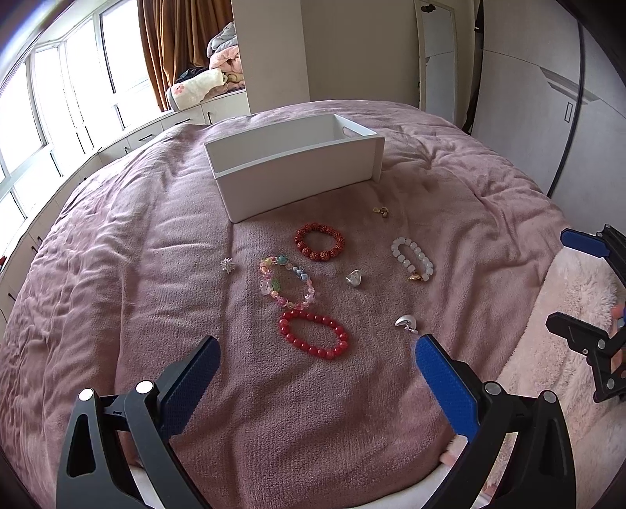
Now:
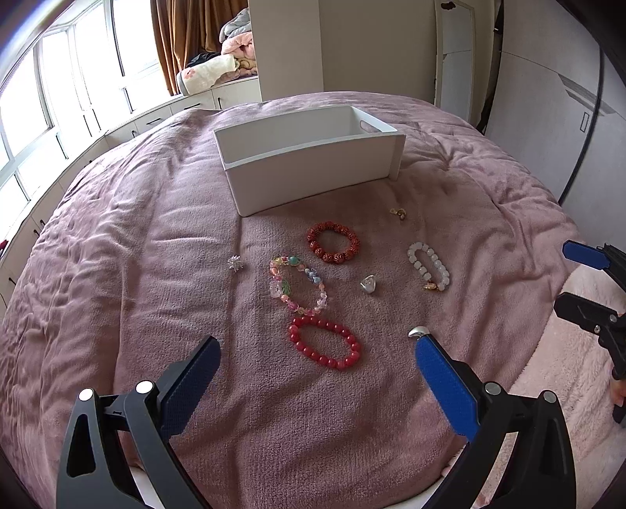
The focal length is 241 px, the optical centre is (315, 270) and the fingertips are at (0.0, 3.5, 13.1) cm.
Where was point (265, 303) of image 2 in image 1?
[256, 300]
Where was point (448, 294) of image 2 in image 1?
[433, 283]
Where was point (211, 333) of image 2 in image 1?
[207, 330]
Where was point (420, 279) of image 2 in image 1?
[404, 271]
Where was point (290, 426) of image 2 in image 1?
[283, 415]
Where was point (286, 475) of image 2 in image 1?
[282, 463]
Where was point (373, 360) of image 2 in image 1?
[362, 349]
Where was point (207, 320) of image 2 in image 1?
[202, 318]
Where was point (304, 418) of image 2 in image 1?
[297, 406]
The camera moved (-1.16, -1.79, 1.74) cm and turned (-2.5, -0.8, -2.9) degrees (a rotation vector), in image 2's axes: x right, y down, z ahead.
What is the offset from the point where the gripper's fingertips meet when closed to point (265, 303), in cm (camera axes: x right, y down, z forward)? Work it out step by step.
Same point in image 1: (256, 300)
Lens distortion: small
Corrected for the turn = (256, 300) rotated by (2.5, 0.8, 2.9) degrees = (259, 286)
Disparity in y = 286 - 303 = -17 px
Pixels from centre = 286 - 270 = 16 px
Depth = (focal length * move down - pixels from centre * move ahead) / disparity = (241 * (-1.79) - 16 * 1.74) / (-17) = (-431.39 - 27.84) / (-17) = -459.23 / (-17) = 27.0 cm
Right of the camera: about -5.8 cm
Down from the camera: about 3.8 cm
Offset = (right, down, depth) - fingertips = (-5.8, 3.8, 27.0) - (0.0, 3.5, 13.1) = (-5.8, 0.3, 13.9) cm
If I closed now, would that point be between the fingertips? no
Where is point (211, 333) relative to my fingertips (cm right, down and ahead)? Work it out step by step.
Same point in image 1: (207, 330)
Lens distortion: small
Corrected for the turn = (207, 330) rotated by (2.5, 0.8, 2.9) degrees = (209, 313)
Disparity in y = 313 - 333 = -20 px
Pixels from centre = 313 - 270 = 43 px
Depth = (focal length * move down - pixels from centre * move ahead) / disparity = (241 * (-1.79) - 43 * 1.74) / (-20) = (-431.39 - 74.82) / (-20) = -506.21 / (-20) = 25.3 cm
Right of the camera: about -12.0 cm
Down from the camera: about 7.3 cm
Offset = (right, down, depth) - fingertips = (-12.0, 7.3, 25.3) - (0.0, 3.5, 13.1) = (-12.0, 3.8, 12.2) cm
If I closed now, would that point be between the fingertips? no
